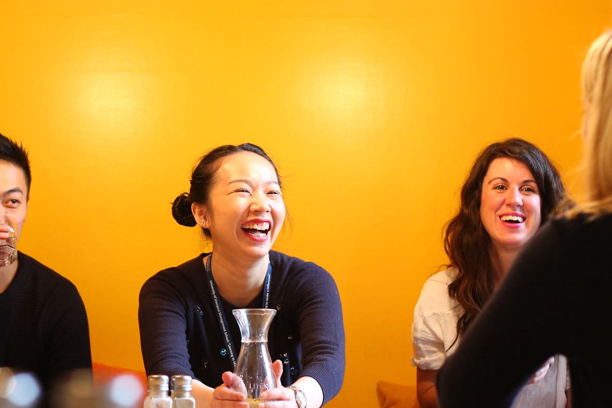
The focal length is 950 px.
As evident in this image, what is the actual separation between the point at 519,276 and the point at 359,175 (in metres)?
2.31

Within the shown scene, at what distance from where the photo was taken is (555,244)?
1.32 metres

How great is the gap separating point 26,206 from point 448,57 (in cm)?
168

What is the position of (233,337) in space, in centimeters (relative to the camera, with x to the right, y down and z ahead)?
(-20, 37, 266)

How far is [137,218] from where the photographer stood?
11.7 feet

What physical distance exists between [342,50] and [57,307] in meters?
1.48

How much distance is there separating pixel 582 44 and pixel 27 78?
2.12 m

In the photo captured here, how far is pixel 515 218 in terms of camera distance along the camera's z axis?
2.88 metres

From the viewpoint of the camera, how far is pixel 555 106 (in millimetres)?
3665

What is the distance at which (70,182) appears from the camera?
3.55 m

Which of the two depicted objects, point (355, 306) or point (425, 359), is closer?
point (425, 359)

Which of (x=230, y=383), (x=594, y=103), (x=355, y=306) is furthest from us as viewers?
(x=355, y=306)

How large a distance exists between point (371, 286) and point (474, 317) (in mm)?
853

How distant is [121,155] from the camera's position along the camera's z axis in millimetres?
3584

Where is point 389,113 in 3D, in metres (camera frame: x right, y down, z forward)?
(0.32, -0.35, 3.66)

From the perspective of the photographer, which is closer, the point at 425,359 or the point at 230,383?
the point at 230,383

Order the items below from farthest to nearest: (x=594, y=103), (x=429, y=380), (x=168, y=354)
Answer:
(x=429, y=380) > (x=168, y=354) > (x=594, y=103)

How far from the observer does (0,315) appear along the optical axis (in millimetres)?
2886

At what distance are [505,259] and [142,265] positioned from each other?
137cm

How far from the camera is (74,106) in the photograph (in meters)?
3.59

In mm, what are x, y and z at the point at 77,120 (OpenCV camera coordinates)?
(-860, -314, 3582)

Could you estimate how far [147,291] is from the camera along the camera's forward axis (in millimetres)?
2652
